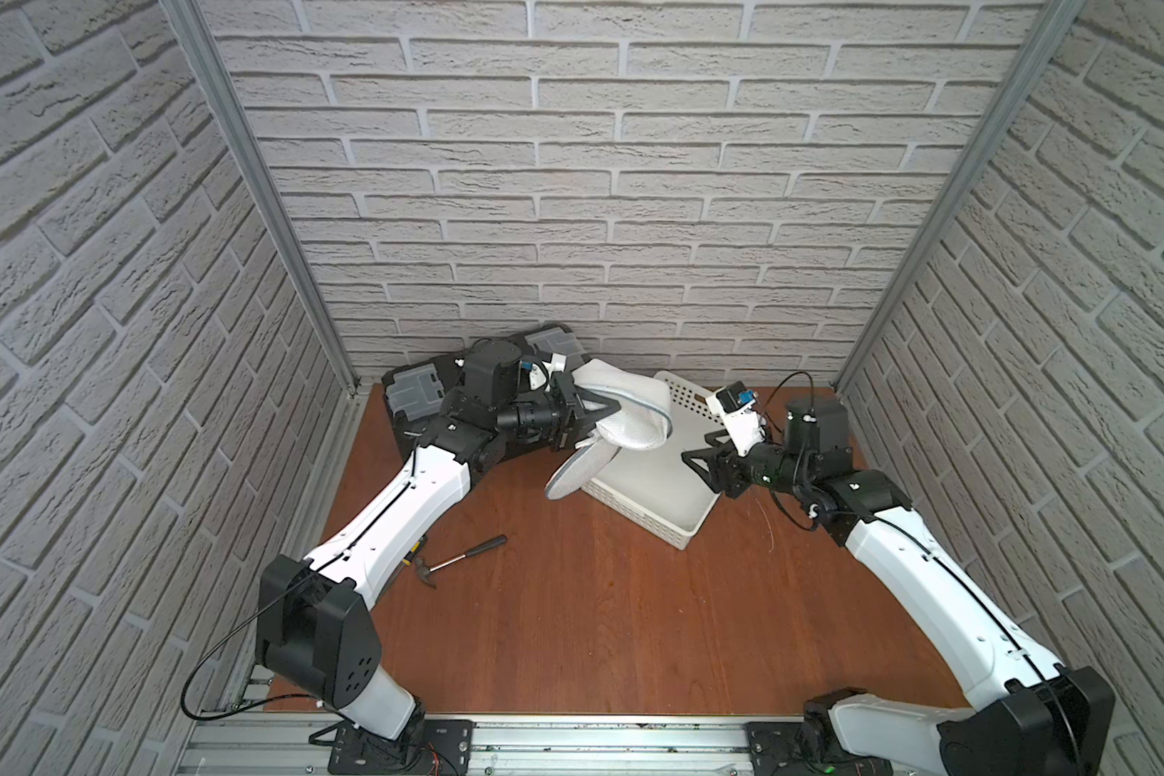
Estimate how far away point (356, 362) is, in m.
1.225
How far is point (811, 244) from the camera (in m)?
0.988
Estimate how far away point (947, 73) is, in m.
0.776
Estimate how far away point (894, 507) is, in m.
0.531
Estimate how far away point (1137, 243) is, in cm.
60.9
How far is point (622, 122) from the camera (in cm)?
82.8
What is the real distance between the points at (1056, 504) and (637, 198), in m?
0.785
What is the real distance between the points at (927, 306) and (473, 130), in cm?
88.5
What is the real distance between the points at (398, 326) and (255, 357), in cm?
32.1
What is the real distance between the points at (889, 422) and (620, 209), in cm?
71.7
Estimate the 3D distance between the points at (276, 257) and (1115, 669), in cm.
141.4
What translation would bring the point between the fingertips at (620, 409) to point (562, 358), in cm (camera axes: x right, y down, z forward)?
-8.2, -7.6, 2.6
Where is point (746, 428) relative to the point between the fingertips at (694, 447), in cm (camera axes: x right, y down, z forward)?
4.2, -2.8, -10.7
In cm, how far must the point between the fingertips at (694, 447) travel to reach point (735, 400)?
13.9
